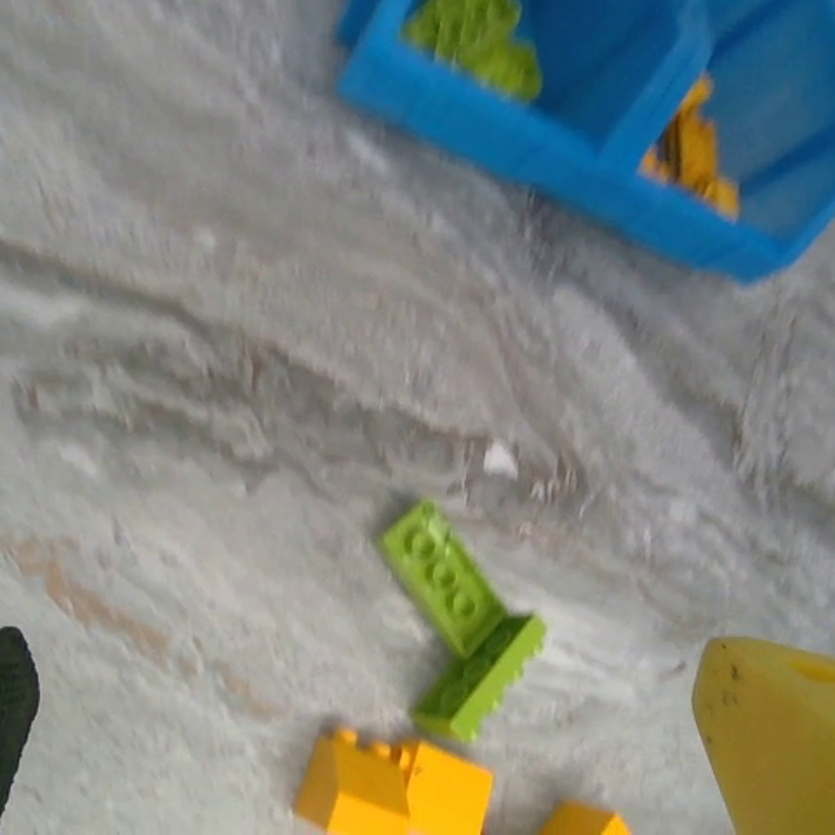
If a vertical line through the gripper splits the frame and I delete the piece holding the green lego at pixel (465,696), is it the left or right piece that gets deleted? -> right
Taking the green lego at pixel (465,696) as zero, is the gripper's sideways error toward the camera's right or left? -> left
